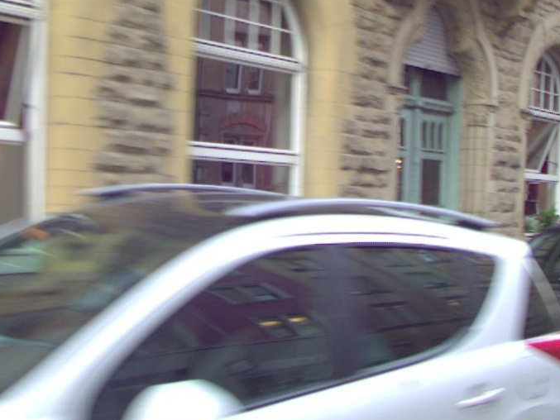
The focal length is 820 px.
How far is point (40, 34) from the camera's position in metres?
6.43

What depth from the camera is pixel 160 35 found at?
6.89 metres

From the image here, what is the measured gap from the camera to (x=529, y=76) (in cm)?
1206

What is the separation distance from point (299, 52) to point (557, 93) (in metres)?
6.29

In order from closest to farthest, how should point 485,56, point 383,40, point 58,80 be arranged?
point 58,80 → point 383,40 → point 485,56

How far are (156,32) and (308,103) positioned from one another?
2354 millimetres

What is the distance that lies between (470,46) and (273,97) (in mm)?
3188

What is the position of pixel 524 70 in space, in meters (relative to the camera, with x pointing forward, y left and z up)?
(11.93, -3.33, 1.85)

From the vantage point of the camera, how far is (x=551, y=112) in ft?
44.0

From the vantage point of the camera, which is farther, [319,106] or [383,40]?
[383,40]

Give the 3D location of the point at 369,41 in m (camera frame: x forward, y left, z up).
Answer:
(9.12, -0.94, 1.75)

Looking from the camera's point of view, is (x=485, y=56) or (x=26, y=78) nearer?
(x=26, y=78)

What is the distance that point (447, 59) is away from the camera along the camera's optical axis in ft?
36.1

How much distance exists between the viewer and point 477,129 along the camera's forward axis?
11278 mm

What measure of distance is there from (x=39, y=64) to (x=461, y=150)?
660cm

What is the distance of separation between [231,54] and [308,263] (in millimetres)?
5475

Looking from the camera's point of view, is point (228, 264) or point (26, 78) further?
point (26, 78)

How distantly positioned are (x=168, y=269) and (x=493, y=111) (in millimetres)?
9469

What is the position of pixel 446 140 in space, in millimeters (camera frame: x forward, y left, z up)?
(11254, -2162, 886)

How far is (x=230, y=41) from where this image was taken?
9.74m

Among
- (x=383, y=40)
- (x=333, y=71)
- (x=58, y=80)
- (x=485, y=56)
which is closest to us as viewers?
(x=58, y=80)

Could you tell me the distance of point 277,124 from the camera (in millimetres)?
9090

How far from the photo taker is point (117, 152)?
657 cm
